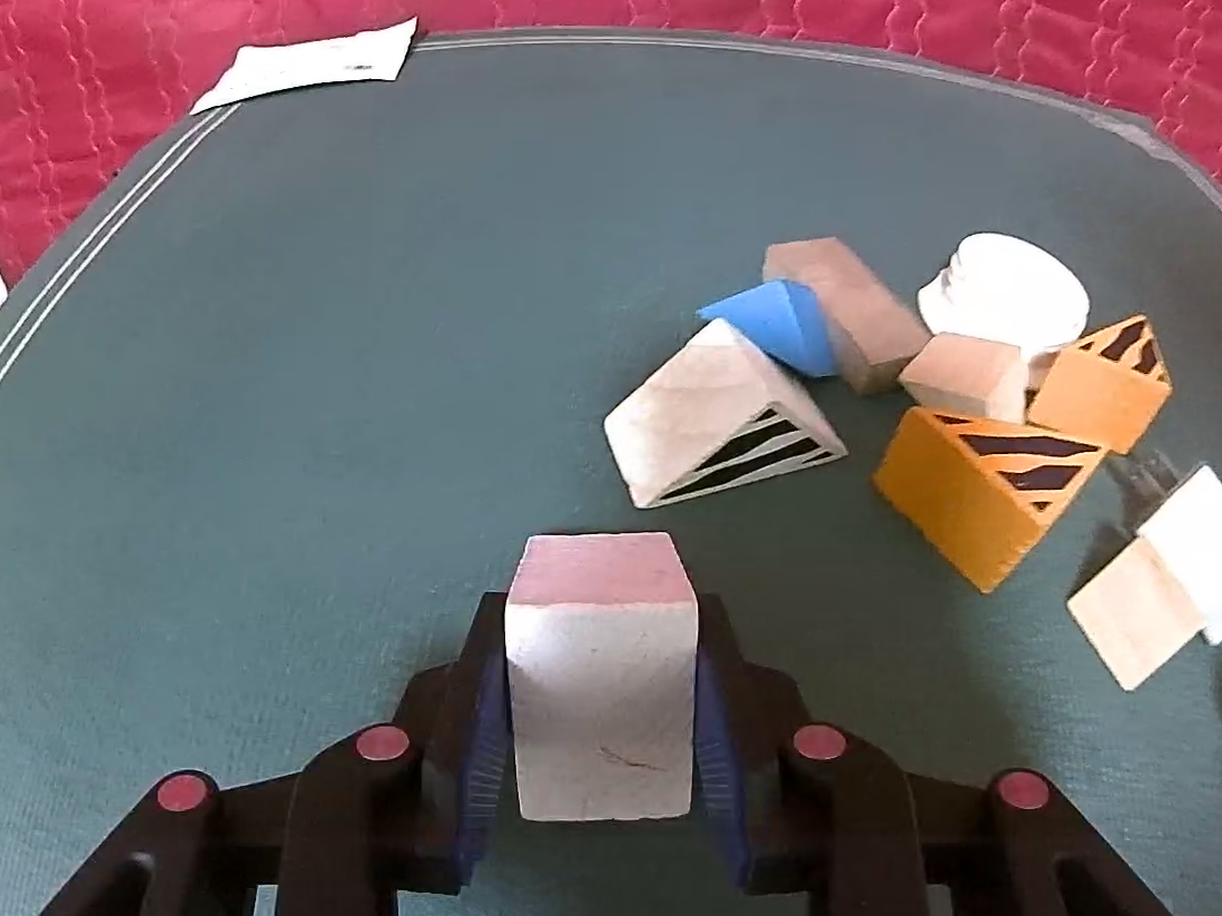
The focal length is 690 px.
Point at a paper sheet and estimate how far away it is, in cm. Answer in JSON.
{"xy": [315, 70], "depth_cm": 38.1}
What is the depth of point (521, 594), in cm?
10.5
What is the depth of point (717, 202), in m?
0.261
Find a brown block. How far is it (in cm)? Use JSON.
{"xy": [849, 309], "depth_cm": 19.2}
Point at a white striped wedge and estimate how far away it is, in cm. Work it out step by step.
Location: (716, 421)
Opposite edges: (691, 339), (740, 485)
Apparent span = sqrt((740 - 691)^2 + (485 - 339)^2) = 154 px
Actual span ≈ 3.7 cm
Distance from the camera = focal length * actual span / apparent span = 690 * 3.7 / 154 = 16.6 cm
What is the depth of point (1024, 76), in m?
0.435
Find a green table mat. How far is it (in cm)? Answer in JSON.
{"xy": [270, 432], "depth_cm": 17.7}
